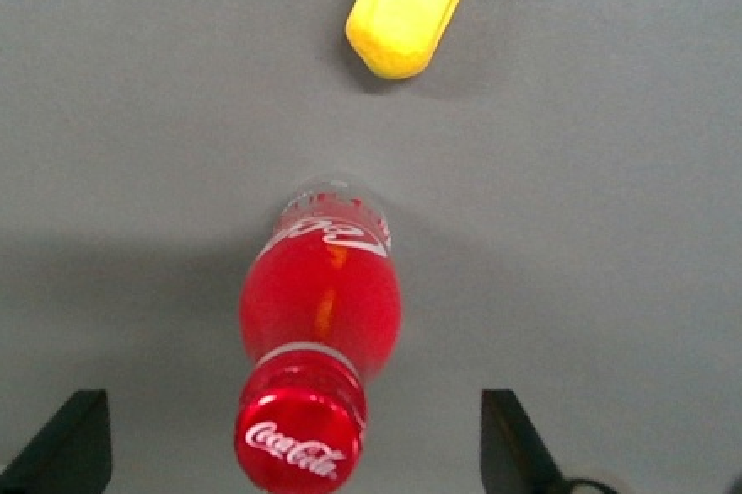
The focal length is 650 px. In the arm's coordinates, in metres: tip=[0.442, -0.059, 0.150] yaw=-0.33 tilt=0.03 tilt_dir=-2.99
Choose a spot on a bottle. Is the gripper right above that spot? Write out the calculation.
Bottle: pixel (317, 314)
Where the gripper would land: (287, 404)
Gap right in the picture ~ 0.006 m
Gap up in the picture ~ 0.016 m
Picture right, in the arm's axes = (cos(yaw), sin(yaw)) = (cos(-0.33), sin(-0.33)) = (0.946, -0.324)
Picture up, in the arm's axes = (-sin(yaw), cos(yaw)) = (0.324, 0.946)
Move = gap right * picture right + gap up * picture up = 0.006 * (0.946, -0.324) + 0.016 * (0.324, 0.946) = (0.011, 0.013) m
New position = tip + move = (0.442, -0.059) + (0.011, 0.013) = (0.453, -0.046) m
Distance to move = sqrt(0.011**2 + 0.013**2) = 0.017 m
Lined up (within 0.02 m)? 0.017 < 0.02, so yes
